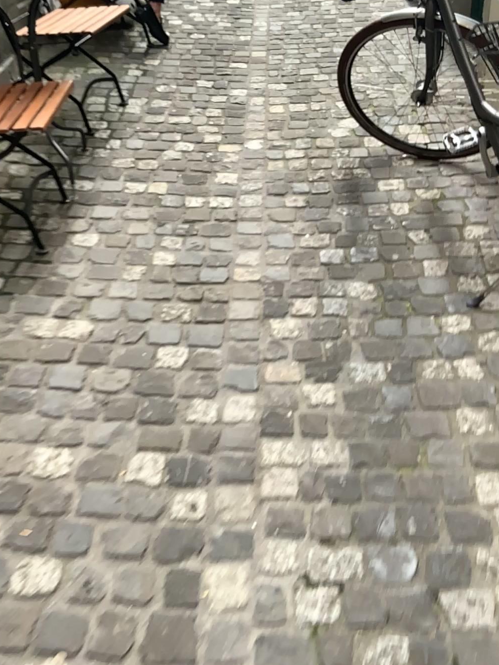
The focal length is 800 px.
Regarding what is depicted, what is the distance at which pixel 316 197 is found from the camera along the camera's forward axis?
3049mm

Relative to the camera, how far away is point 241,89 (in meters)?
4.04

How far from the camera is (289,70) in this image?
14.0 ft

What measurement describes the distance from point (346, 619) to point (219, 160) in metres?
2.19

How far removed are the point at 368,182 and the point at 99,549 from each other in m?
1.91

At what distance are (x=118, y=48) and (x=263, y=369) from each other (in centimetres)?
299

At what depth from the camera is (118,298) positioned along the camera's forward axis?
98.8 inches

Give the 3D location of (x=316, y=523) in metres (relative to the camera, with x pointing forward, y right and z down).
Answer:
(1.80, 0.15, 0.42)

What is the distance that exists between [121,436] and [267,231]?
1.11 m

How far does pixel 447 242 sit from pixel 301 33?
2646 millimetres

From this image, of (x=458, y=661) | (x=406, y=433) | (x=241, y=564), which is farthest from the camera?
(x=406, y=433)

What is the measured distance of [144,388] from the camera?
217 cm

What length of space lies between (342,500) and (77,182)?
184 centimetres

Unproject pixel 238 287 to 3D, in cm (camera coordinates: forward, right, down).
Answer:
(257, -4, -14)

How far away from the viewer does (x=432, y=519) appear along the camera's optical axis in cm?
179

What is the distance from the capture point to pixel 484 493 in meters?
1.84

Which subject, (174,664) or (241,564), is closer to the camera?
(174,664)

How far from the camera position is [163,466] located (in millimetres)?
1942

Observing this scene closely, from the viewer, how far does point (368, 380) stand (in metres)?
2.18

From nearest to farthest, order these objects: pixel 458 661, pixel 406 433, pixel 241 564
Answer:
1. pixel 458 661
2. pixel 241 564
3. pixel 406 433

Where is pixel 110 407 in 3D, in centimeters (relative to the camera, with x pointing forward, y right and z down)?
(210, -36, 19)

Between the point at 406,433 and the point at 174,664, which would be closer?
the point at 174,664
